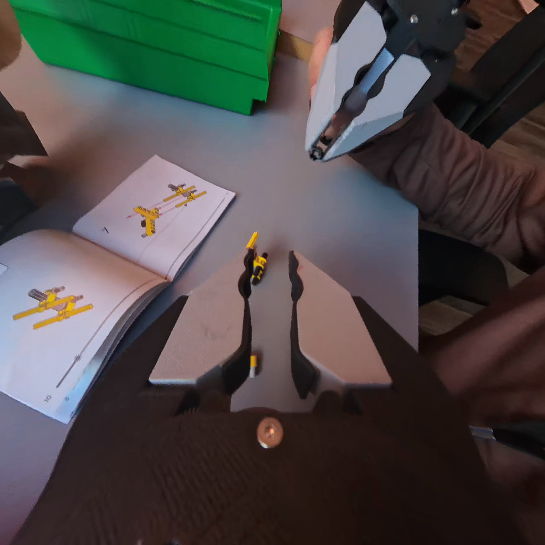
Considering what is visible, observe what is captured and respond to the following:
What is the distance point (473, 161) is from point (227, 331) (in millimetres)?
353

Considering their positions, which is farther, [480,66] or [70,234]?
[480,66]

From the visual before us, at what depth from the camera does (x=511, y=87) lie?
19.83 inches

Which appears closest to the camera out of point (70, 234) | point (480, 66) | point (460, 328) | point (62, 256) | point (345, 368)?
point (345, 368)

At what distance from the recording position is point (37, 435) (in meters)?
0.149

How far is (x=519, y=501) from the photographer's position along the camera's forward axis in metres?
0.158

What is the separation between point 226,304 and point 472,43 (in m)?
4.440

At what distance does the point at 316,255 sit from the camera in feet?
0.816

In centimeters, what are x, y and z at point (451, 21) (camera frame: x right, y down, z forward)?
(12.6, -17.6, 16.1)

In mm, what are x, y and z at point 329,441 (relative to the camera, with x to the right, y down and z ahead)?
(12, 36, 48)

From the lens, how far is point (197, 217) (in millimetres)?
237

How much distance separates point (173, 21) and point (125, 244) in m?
0.234

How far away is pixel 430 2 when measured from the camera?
0.511 ft

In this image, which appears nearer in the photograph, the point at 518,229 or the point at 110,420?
the point at 110,420

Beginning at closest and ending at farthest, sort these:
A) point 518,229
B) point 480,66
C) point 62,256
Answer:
point 62,256
point 518,229
point 480,66

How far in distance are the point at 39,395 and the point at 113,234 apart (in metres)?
0.133

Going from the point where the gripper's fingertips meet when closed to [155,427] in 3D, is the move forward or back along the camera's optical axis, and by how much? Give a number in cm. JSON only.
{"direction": "back", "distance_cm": 10.2}

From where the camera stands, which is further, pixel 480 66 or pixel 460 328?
pixel 480 66

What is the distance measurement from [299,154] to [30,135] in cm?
27.6

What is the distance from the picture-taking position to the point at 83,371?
5.52 inches

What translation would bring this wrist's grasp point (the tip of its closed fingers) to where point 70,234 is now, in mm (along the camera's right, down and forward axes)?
(-173, -17, 44)

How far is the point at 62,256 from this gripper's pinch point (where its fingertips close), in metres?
0.153

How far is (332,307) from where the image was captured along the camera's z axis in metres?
0.089

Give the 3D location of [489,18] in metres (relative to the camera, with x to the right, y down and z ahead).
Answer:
(2.964, -3.469, 3.127)

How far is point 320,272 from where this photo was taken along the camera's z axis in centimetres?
10.9

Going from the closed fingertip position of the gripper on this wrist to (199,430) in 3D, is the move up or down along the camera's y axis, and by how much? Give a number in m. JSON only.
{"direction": "down", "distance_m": 0.050}

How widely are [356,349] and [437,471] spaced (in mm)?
32
